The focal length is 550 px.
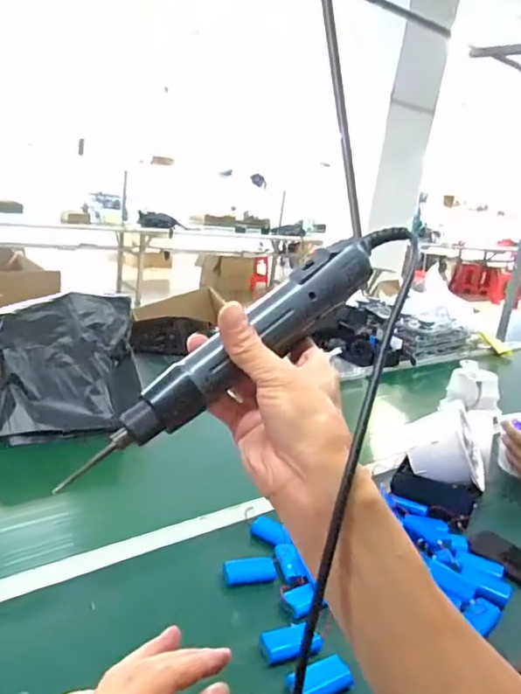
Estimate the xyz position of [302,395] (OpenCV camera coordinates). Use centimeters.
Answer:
(2.2, 2.6, 30.0)

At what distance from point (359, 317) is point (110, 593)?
140.4 centimetres

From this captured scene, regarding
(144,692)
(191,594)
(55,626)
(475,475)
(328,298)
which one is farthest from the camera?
(475,475)

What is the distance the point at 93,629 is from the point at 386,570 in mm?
514

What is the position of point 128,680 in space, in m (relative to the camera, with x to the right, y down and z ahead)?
(-0.066, 0.168, 0.279)

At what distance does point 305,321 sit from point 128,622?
0.53 meters

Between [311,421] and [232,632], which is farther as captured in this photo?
[232,632]

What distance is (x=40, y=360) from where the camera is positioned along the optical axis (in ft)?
3.49

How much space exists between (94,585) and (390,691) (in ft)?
1.64

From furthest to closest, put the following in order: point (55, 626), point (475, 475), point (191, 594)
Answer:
point (475, 475), point (191, 594), point (55, 626)

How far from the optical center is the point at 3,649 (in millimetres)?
617

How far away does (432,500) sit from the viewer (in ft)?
3.16

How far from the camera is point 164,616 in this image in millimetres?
705

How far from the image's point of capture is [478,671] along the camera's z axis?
0.29 meters

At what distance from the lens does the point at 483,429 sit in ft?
3.38

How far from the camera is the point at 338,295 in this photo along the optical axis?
1.217 ft

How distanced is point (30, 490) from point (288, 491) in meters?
1.06

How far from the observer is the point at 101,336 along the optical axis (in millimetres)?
1200

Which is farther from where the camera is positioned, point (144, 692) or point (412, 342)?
point (412, 342)

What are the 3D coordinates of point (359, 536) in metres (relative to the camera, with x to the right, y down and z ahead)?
(0.052, 0.100, 0.293)

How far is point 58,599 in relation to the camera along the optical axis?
26.56 inches

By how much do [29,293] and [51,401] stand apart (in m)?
0.82

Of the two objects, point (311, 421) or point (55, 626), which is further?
point (55, 626)
